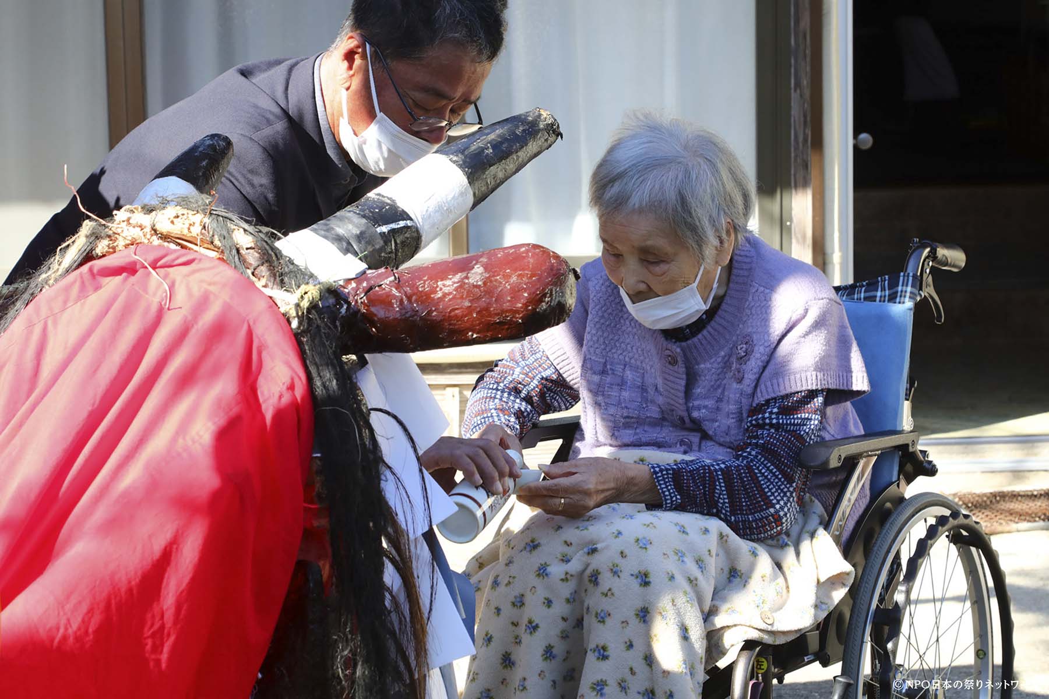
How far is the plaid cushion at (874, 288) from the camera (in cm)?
321.6
